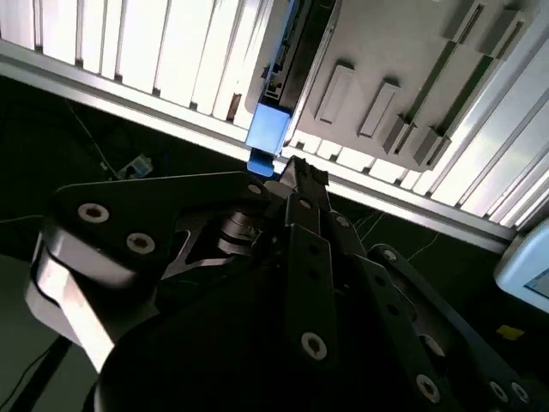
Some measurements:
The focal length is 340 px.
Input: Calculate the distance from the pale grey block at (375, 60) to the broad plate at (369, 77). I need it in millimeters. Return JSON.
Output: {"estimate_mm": 15}
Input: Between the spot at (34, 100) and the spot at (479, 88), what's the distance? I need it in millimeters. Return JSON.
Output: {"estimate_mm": 1422}
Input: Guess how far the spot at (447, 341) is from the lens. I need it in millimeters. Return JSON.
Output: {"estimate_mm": 96}
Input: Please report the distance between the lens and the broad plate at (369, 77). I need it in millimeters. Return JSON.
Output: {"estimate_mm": 316}
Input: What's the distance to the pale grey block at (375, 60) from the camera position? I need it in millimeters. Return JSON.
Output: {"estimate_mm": 308}
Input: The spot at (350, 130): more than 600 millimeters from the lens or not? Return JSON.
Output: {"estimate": false}
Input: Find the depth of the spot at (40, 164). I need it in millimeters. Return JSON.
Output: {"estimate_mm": 1351}
